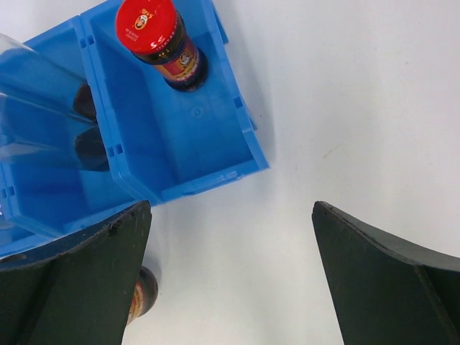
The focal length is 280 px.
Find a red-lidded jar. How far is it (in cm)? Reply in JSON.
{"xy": [149, 25], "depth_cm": 27.6}
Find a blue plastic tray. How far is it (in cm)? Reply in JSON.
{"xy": [176, 144], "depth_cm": 40.8}
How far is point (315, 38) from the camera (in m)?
0.378
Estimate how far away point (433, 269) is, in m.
0.060
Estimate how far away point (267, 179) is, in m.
0.382
